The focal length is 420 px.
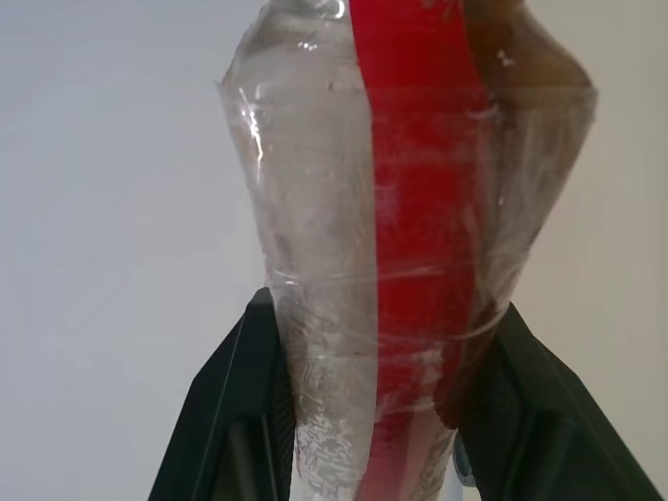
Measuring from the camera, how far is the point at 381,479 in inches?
3.08

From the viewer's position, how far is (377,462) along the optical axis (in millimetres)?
76

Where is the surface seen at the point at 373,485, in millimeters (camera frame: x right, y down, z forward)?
(8, 46, 80)

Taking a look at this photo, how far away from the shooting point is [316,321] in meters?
0.065

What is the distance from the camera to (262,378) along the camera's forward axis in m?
0.063

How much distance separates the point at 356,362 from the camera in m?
0.065

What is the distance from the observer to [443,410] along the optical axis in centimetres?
7.1

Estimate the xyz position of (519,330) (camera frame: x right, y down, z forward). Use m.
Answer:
(0.031, 0.013, 0.069)

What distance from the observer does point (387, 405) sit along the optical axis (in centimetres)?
6.8

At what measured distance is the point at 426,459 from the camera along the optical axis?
0.258 ft

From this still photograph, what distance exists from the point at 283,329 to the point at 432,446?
0.119 ft

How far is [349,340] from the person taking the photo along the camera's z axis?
6.4cm

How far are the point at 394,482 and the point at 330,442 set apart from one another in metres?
0.016

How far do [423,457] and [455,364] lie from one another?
0.93 inches

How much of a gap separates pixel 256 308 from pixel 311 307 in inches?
0.51

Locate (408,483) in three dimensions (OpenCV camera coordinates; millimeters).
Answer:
(15, 47, 82)
